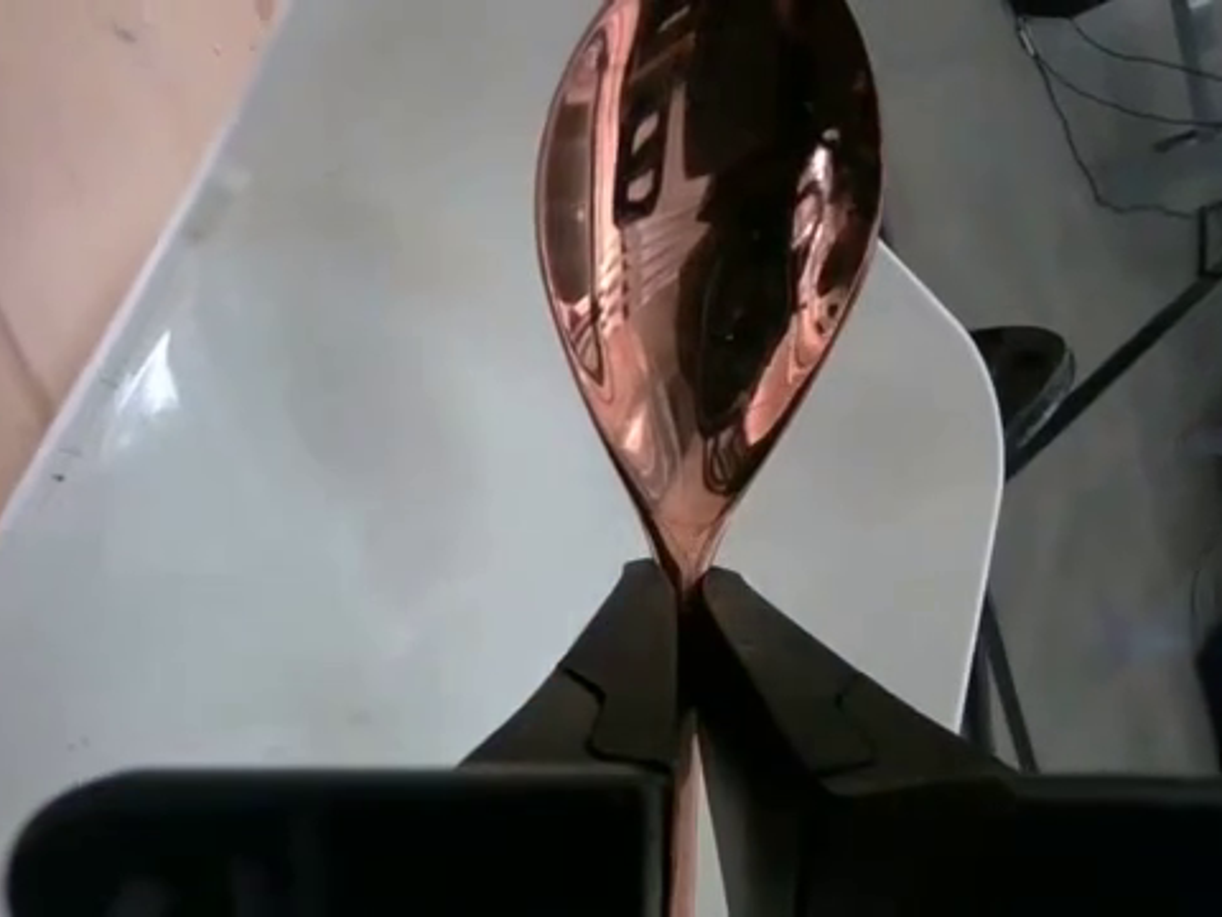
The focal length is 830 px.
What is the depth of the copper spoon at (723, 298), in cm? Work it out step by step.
Physical span ≈ 3.6 cm
Opposite edges: (551, 298), (854, 298)
Span in the image = 854 - 551 = 303 px
Distance = focal length * physical span / span in the image = 830 * 3.6 / 303 = 9.9 cm
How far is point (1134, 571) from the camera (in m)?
2.496
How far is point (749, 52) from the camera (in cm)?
9.1
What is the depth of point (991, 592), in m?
1.978
